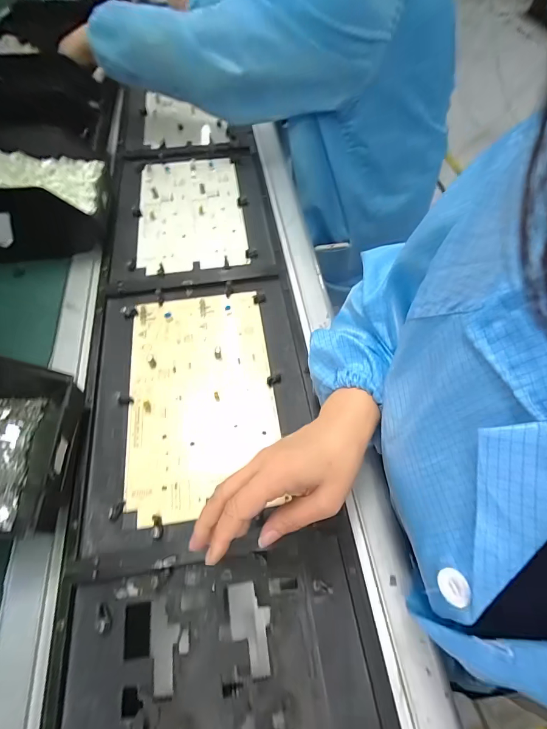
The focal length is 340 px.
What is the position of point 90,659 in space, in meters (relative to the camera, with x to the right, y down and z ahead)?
(-0.161, 0.261, 0.302)

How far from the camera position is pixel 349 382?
307 millimetres

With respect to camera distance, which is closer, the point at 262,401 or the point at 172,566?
the point at 172,566

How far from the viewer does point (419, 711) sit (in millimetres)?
274

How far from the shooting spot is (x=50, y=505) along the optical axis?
1.111ft

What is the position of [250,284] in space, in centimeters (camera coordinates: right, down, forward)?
(-3.3, -11.7, 49.8)

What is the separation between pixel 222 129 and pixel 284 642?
83.0 cm

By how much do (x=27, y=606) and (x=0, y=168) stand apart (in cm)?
54.1

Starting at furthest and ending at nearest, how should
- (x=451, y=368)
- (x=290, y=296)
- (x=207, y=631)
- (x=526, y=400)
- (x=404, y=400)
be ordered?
(x=290, y=296), (x=207, y=631), (x=404, y=400), (x=451, y=368), (x=526, y=400)

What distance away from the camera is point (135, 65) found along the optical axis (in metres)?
0.56

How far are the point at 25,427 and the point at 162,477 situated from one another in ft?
0.51

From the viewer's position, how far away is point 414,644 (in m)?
0.29

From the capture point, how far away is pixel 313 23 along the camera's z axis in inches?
19.01

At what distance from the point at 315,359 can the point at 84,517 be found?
278mm

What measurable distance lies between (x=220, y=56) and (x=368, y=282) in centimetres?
44.6

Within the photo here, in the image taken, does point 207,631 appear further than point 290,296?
No

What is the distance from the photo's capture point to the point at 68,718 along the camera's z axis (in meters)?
0.28

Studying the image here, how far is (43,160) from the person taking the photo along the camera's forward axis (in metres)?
0.50

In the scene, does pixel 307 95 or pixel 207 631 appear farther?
pixel 307 95

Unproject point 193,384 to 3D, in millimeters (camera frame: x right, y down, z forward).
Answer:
(-99, 25, 423)

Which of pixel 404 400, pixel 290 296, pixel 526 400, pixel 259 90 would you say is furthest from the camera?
pixel 259 90

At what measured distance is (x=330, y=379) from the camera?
0.33 m

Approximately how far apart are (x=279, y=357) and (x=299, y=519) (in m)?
0.23
